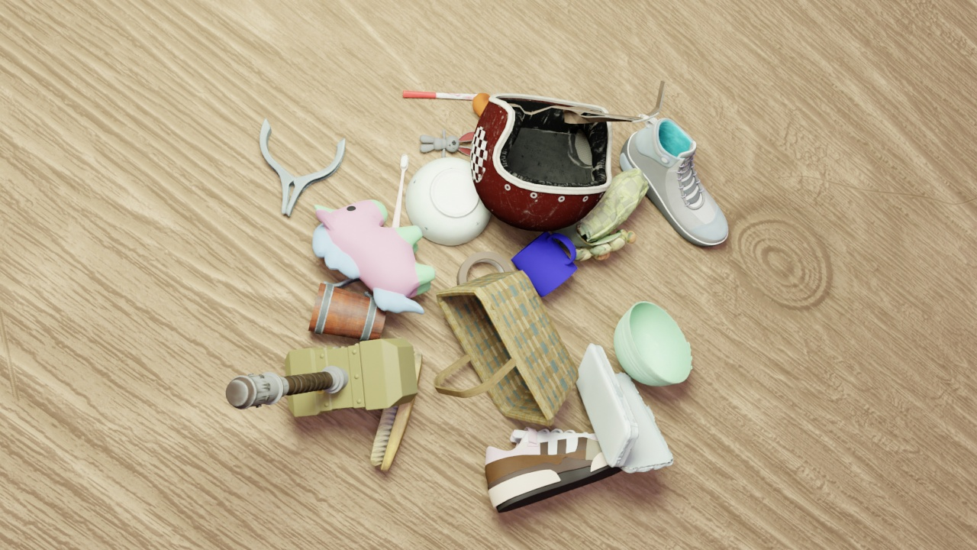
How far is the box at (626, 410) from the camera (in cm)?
112.6
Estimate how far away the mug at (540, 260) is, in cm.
118.6
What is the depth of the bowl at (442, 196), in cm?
118.6
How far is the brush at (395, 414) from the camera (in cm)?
113.2
